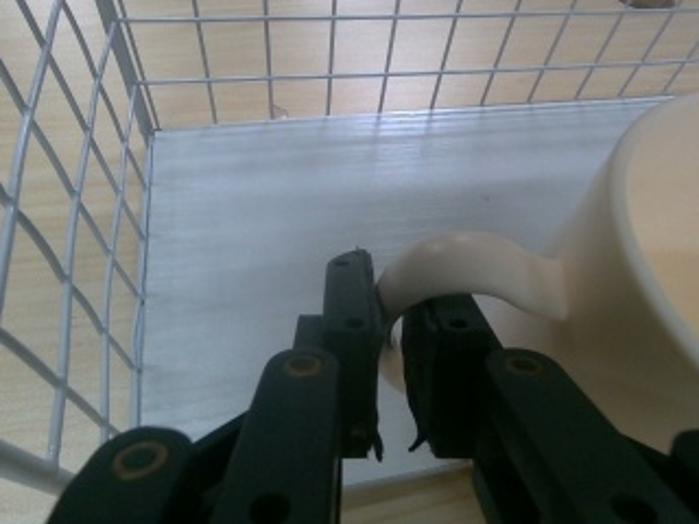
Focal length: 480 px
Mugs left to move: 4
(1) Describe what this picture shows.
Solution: A black robotic gripper has its fingers around the handle of a cream-coloured mug, above a light grey surface bordered by a wire grid.
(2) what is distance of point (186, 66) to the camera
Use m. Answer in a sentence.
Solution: It's roughly 0.255 m from the lens.
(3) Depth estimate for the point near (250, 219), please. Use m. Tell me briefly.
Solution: Around 0.190 m.
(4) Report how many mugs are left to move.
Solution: 4 mugs
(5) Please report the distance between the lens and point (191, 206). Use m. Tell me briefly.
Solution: Somewhere near 0.190 m.
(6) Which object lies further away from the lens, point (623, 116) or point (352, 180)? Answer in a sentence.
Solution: I'd go with point (623, 116).
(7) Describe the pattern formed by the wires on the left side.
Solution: The wires cross each other to form an open grid.
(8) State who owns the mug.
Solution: The photo can't show who owns the mug.
